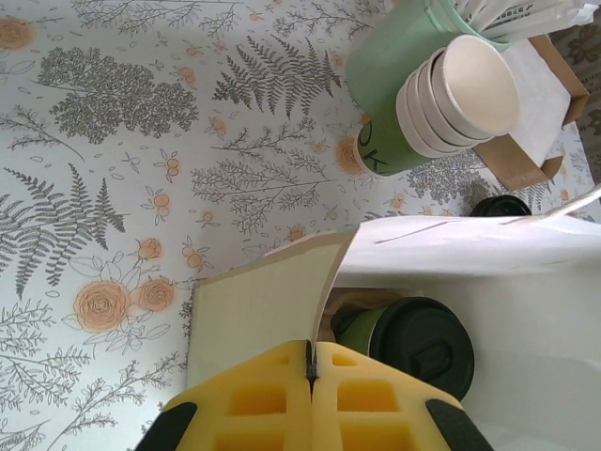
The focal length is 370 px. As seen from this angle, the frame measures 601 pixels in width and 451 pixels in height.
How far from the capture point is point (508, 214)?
47.3 centimetres

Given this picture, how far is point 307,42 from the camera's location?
428 mm

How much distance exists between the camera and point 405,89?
32.5 centimetres

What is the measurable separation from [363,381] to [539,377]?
0.762 feet

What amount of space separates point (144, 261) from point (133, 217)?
4.0 cm

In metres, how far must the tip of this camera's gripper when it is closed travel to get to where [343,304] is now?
0.25

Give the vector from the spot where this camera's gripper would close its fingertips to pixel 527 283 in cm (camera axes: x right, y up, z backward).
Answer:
(15.7, -0.6, -16.4)

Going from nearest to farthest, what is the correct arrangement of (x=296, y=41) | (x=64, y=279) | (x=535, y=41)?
(x=64, y=279), (x=296, y=41), (x=535, y=41)

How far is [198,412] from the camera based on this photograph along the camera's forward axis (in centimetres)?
6.1

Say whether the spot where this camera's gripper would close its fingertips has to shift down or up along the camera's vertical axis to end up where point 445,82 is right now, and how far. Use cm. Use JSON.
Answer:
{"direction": "up", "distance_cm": 14.5}

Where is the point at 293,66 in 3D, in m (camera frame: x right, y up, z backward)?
(-0.012, 0.181, -0.414)

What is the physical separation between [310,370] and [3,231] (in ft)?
1.01

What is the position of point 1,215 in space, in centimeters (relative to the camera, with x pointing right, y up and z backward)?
(-23.2, 0.8, -27.8)

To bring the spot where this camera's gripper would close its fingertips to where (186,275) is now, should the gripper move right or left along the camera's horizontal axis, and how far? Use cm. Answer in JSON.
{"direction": "left", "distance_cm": 10.6}

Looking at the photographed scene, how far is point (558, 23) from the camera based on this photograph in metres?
0.28

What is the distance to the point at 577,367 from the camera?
21.9 centimetres

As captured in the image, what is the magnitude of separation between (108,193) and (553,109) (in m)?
0.61

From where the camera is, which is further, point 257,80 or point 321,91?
point 321,91

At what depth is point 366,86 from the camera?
1.366 feet

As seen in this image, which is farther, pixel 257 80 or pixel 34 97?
pixel 257 80

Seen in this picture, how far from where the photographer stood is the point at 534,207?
541mm

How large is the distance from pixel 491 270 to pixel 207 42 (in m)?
0.34

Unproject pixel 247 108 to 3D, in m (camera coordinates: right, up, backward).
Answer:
(-0.059, 0.122, -0.380)

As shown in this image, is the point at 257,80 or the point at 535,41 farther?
the point at 535,41

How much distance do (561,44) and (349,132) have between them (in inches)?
22.75

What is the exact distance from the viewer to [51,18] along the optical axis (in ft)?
1.05

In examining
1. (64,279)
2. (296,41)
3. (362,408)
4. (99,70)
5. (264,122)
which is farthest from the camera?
(296,41)
